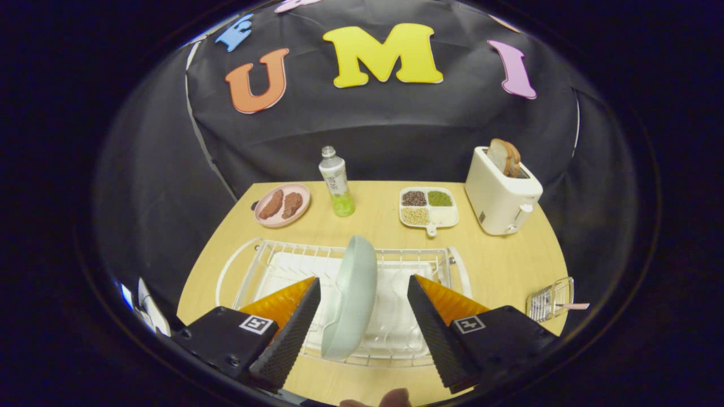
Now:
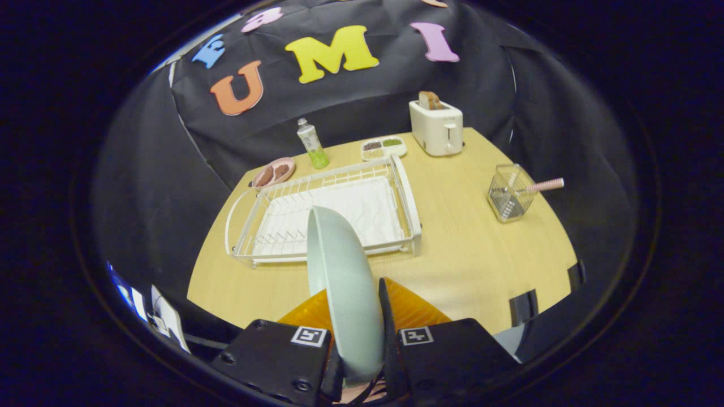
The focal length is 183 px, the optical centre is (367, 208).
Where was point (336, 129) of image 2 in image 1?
[369, 158]
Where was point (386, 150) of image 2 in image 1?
[432, 212]
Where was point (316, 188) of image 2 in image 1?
[336, 253]
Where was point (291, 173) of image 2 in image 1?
[304, 212]
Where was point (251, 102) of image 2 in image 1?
[270, 101]
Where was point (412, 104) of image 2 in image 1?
[478, 151]
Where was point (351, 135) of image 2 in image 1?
[387, 170]
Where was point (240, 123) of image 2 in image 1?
[252, 124]
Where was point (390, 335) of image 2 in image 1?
on the gripper
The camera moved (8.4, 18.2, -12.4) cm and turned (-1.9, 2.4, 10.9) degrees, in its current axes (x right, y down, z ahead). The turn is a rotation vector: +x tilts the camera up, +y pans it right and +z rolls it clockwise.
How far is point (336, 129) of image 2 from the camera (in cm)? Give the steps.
In image 1: (369, 158)
Lens distortion: too large to triangulate
Depth ≈ 74.5 cm
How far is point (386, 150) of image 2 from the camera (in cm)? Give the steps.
In image 1: (432, 212)
Lens distortion: too large to triangulate
Depth ≈ 61.0 cm
